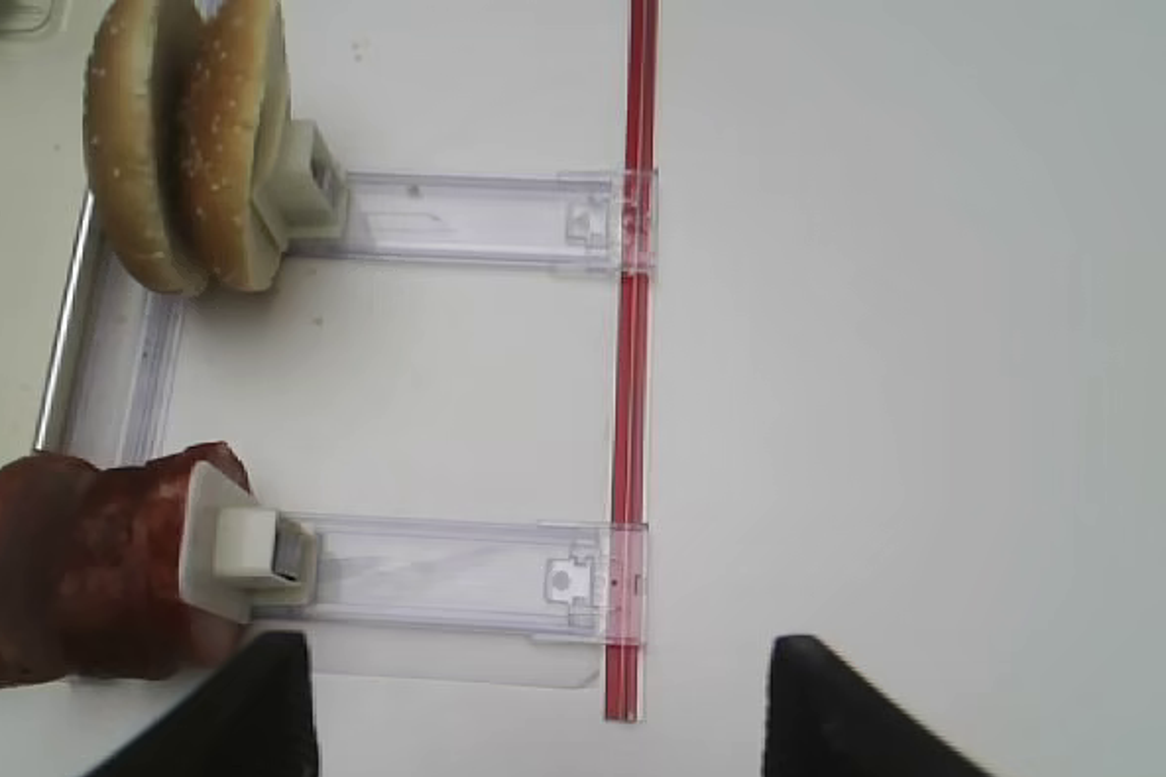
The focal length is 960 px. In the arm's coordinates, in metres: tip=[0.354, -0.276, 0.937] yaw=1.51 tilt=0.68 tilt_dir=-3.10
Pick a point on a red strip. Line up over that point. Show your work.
Red strip: pixel (618, 673)
Where the gripper would land: (587, 726)
Error right in the image: about 0.009 m
Error up in the image: about 0.016 m
Image right, in the arm's axes = (cos(yaw), sin(yaw)) = (cos(1.51), sin(1.51)) = (0.061, 0.998)
Image up, in the arm's axes = (-sin(yaw), cos(yaw)) = (-0.998, 0.061)
Move = error right * image right + error up * image up = 0.009 * (0.061, 0.998) + 0.016 * (-0.998, 0.061) = (-0.015, 0.010) m
New position = tip + move = (0.354, -0.276) + (-0.015, 0.010) = (0.339, -0.266) m
Distance to move = sqrt((-0.015)^2 + 0.010^2) = 0.018 m
Already lined up (within 0.02 m)? 0.018 < 0.02, so yes
